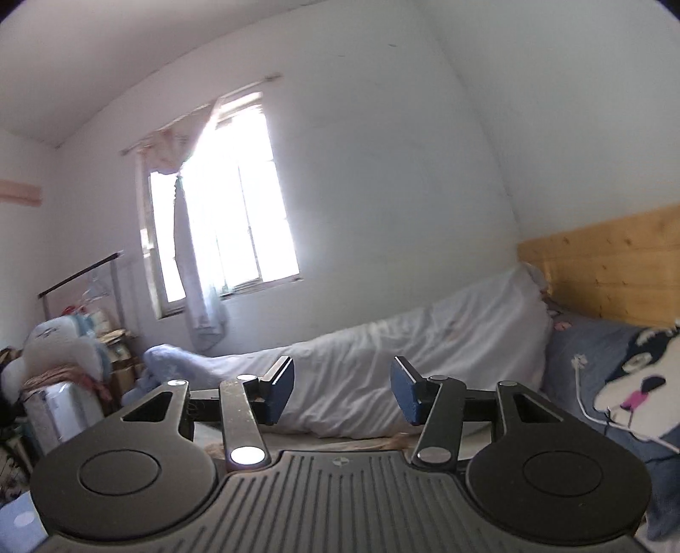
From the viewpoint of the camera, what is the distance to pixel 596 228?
74.4 cm

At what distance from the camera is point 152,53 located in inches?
58.54

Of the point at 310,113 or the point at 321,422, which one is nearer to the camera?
the point at 321,422

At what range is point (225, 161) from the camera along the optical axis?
171.5cm

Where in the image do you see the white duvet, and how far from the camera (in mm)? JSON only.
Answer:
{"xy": [382, 362], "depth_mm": 1012}

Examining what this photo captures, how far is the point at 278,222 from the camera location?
1670 mm

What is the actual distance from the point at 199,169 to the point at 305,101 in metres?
0.745

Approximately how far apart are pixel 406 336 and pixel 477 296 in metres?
0.284

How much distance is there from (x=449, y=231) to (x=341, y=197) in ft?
1.833

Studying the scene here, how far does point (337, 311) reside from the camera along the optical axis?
154.9cm

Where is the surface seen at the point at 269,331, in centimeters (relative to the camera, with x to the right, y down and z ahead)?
(-36.1, 22.1, 160.1)

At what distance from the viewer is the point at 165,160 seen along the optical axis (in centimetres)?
161.2

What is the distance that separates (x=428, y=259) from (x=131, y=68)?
2.434 m

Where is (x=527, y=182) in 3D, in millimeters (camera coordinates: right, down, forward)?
(840, -472, 1190)

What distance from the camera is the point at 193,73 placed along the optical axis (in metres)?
1.641

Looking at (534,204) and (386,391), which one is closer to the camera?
(386,391)

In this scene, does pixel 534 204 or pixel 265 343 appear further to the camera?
pixel 265 343

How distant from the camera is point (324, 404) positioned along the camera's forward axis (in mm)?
927
